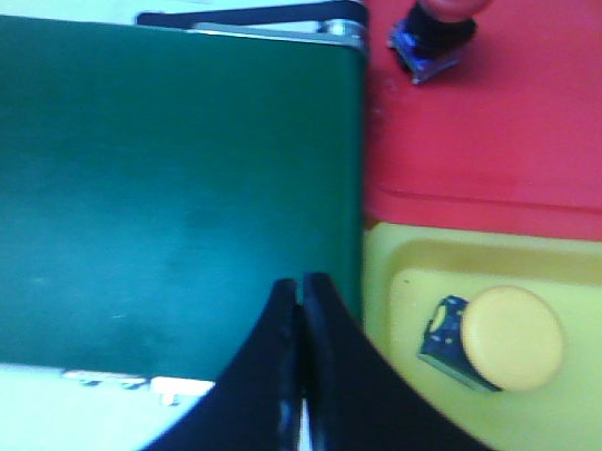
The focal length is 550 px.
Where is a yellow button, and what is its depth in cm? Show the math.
Pixel: (512, 331)
Endpoints: (512, 286), (512, 390)
Size in the image = 390 - 286 = 104 px
True size ≈ 3.7 cm
Distance from the camera = focal length · true size / size in the image = 550 · 3.7 / 104 = 19.6 cm
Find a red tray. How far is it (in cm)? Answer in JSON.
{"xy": [531, 138], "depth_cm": 31.5}
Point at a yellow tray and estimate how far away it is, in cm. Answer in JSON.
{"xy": [598, 405], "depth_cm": 27.0}
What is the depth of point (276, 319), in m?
0.093
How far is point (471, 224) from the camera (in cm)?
26.9
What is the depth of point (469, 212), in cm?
27.2
